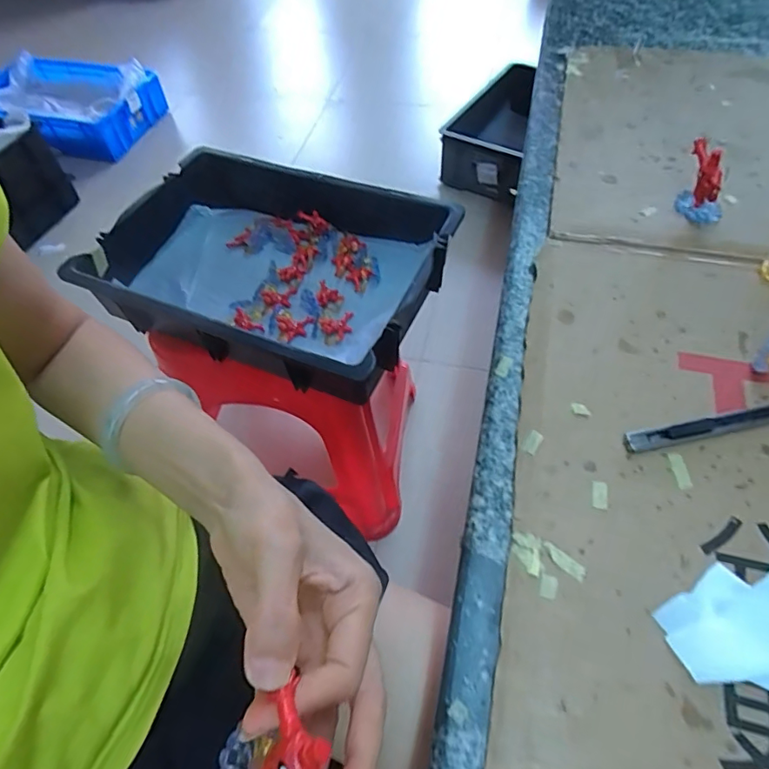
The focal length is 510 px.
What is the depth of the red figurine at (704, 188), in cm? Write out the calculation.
Edge pixels: (718, 148), (694, 224)
True size: about 6.1 cm
Apparent size = sqrt((718 - 694)^2 + (224 - 148)^2) = 80 px
Distance from the camera = focal length * true size / apparent size = 510 * 6.1 / 80 = 38.9 cm
